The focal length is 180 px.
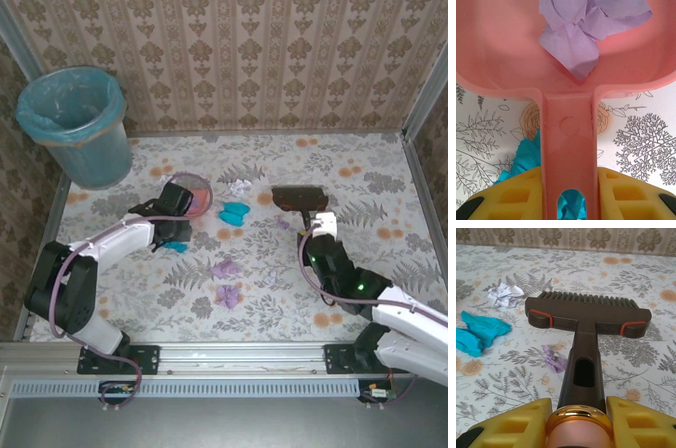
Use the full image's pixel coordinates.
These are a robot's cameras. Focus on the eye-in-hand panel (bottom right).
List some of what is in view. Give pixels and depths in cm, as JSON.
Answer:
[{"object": "dark brush", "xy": [588, 312], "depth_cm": 19.4}, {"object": "small lilac scrap", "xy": [554, 359], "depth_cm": 27.9}, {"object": "teal scrap", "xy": [473, 332], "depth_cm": 31.3}, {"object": "white scrap", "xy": [505, 295], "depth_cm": 35.2}]

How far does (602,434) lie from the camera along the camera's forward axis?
6.9cm

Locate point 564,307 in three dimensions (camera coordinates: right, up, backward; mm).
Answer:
(-2, 35, -203)

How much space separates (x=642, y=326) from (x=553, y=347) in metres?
0.165

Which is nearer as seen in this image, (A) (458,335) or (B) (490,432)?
(B) (490,432)

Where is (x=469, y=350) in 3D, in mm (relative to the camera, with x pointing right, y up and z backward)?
(-152, -19, -289)

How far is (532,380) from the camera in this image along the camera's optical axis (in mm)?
271

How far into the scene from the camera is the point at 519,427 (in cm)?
7.4

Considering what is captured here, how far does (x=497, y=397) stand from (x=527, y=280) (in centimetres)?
27.5

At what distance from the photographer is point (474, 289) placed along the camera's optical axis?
1.351 ft

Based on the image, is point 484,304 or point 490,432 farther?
point 484,304

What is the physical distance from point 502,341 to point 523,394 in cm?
10.8

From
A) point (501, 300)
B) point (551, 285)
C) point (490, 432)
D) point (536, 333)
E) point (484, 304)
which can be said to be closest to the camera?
point (490, 432)

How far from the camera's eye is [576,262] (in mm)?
465

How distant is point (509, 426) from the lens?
73mm

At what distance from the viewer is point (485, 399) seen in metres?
0.258

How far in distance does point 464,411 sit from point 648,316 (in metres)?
0.267

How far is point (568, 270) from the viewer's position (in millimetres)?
446
